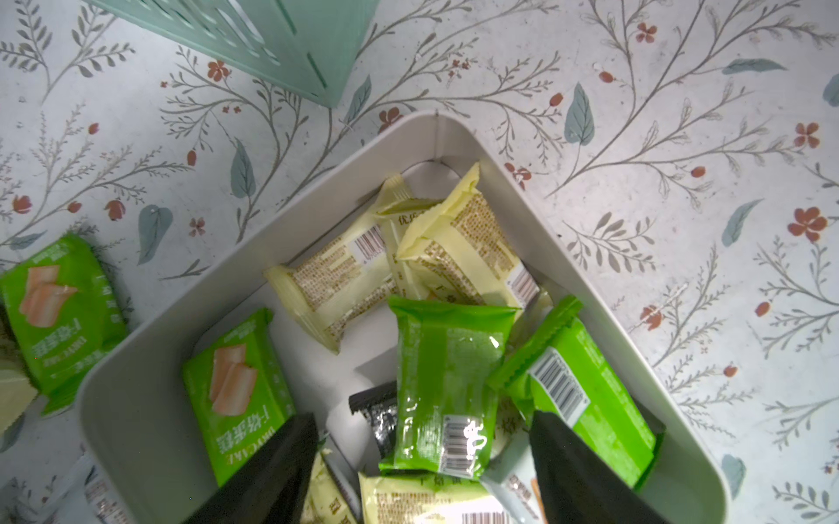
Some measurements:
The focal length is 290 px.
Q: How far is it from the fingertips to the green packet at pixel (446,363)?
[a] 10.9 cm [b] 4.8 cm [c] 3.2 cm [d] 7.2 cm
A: [c]
